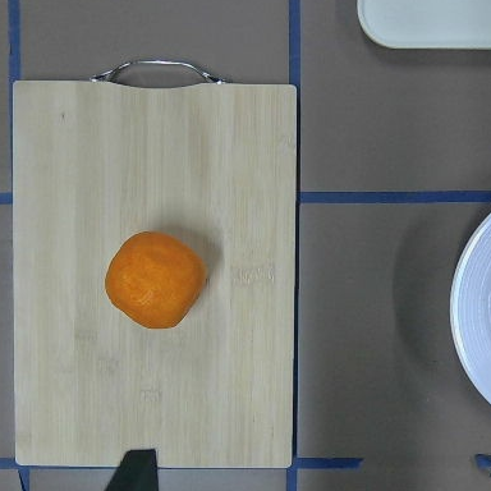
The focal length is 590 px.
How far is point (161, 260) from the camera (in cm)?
44.6
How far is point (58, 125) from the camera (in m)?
0.50
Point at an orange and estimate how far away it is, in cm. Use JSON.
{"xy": [157, 276], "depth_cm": 44.2}
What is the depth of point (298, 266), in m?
0.52
